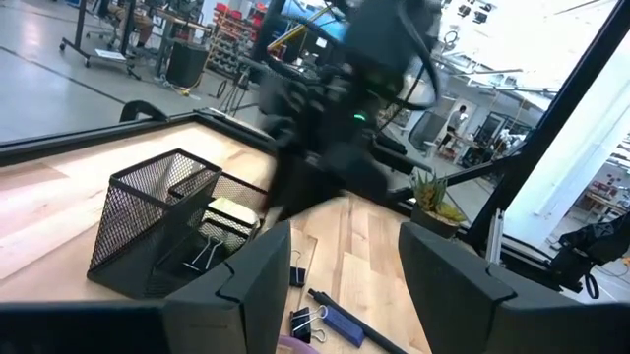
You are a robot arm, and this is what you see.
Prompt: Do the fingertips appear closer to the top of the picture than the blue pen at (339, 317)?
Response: Yes.

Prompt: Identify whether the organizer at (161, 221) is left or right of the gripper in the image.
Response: Left.

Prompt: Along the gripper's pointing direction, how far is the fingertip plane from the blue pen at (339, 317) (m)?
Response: 0.165 metres.

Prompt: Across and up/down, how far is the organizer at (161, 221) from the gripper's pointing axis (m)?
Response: Left: 0.140 metres, down: 0.066 metres.

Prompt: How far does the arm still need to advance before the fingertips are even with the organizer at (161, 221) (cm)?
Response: 13.9 centimetres.

